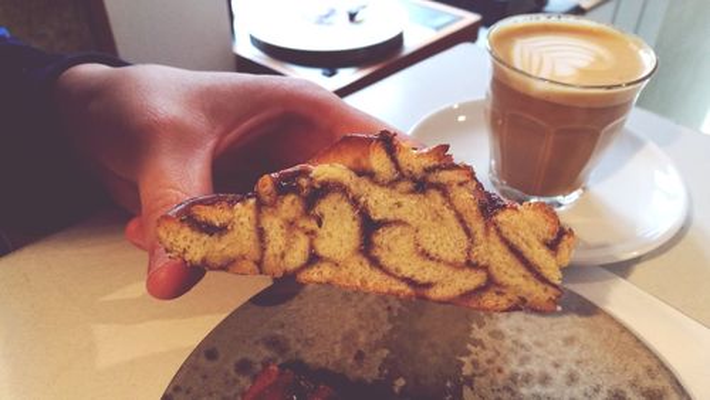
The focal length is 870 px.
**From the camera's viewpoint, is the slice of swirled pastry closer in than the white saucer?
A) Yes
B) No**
A

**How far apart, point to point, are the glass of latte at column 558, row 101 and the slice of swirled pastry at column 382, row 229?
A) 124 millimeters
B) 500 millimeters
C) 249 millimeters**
A

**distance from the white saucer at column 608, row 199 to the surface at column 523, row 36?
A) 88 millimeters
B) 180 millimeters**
A

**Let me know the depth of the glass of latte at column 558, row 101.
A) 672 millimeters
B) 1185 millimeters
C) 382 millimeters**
C

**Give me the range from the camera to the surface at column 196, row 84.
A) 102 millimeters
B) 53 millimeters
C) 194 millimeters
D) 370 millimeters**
D

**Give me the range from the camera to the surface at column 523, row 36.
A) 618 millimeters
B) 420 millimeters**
B

